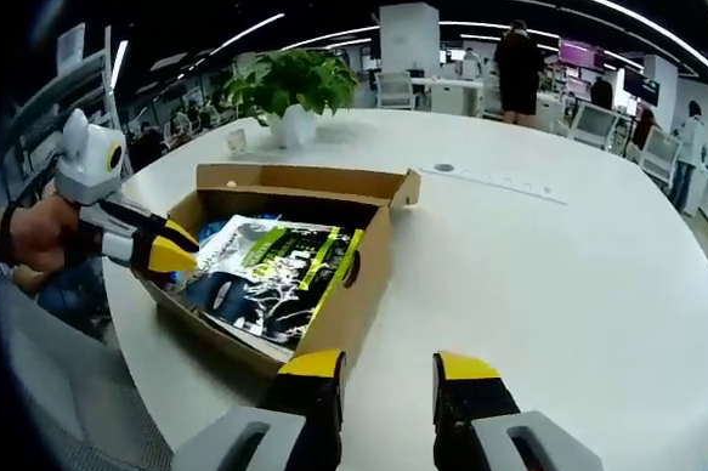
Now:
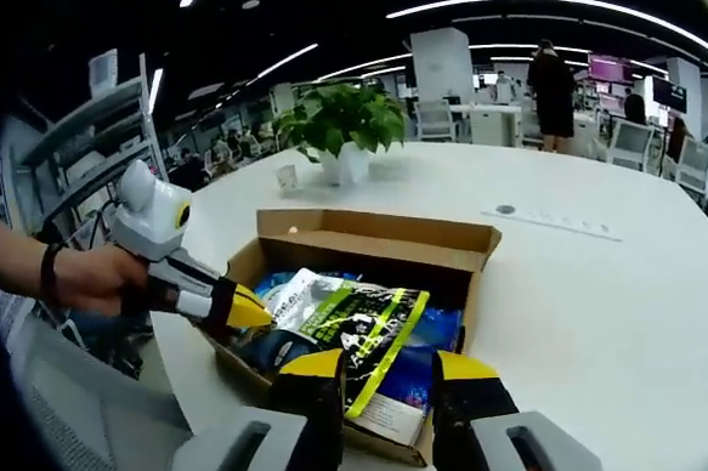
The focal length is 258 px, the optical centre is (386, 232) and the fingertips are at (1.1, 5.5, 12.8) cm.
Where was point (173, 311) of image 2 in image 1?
[102, 256]
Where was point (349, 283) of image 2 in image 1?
[282, 224]
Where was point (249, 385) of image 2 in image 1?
[187, 329]
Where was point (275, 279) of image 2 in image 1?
[210, 229]
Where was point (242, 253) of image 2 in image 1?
[181, 204]
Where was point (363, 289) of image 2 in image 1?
[298, 228]
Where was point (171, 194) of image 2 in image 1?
[103, 136]
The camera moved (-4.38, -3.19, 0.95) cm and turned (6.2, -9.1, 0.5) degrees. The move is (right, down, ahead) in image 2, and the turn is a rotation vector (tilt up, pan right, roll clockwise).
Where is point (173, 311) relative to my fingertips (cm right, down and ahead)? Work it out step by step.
Match in image 1: (102, 256)
Lens distortion: too large to triangulate
Depth ≈ 15.7 cm
Right of the camera ≈ -18.3 cm
Down from the camera ≈ 6.7 cm
Offset = (right, down, depth) − fingertips = (-18.3, 6.7, 15.7) − (1.1, 5.5, 12.8) = (-19.4, 1.2, 2.9) cm
Would closing now pinch that exact spot? no
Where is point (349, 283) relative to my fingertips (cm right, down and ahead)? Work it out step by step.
Match in image 1: (282, 224)
Lens distortion: too large to triangulate
Depth ≈ 24.7 cm
Right of the camera = (x − centre x) × depth / focal length = (349 − 386) × 24.7 / 258 = -3.5 cm
Down from the camera = (y − centre y) × depth / focal length = (283 − 232) × 24.7 / 258 = 4.9 cm
Offset = (right, down, depth) − fingertips = (-3.5, 4.9, 24.7) − (1.1, 5.5, 12.8) = (-4.6, -0.6, 11.9) cm
Would closing now pinch that exact spot? no
